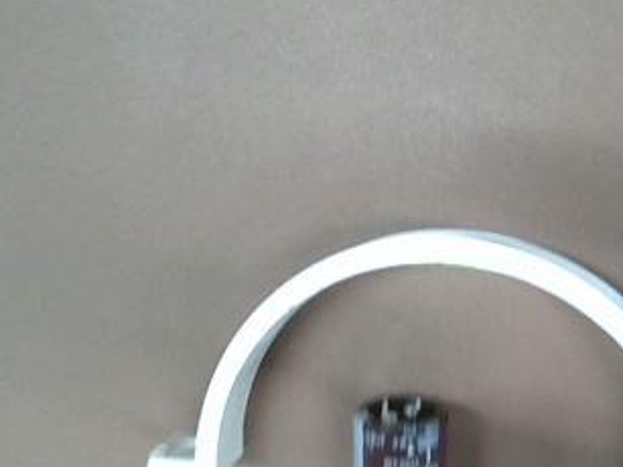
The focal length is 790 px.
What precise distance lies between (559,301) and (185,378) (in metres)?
0.135

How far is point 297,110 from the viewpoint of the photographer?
0.848ft

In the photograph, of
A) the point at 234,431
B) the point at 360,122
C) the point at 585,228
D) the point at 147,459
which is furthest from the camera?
the point at 147,459

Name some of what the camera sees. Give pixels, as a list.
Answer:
- white half-ring clamp (457, 256)

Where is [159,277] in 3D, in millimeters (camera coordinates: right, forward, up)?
(-52, 285, -16)

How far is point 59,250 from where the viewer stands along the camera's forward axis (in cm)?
29.8

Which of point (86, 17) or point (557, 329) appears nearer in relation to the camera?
point (557, 329)

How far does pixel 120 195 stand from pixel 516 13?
0.147 m

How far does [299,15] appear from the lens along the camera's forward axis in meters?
0.254

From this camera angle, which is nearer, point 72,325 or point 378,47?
point 378,47

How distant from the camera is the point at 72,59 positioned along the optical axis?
285 millimetres

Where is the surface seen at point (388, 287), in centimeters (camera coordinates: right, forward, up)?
(2.6, 25.6, -1.8)

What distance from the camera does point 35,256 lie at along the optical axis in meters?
0.302

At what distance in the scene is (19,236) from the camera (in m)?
0.303

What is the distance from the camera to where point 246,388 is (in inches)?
10.71

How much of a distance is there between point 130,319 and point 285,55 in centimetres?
10.9

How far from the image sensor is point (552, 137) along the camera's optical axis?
231 millimetres

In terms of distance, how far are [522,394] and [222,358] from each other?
97 mm
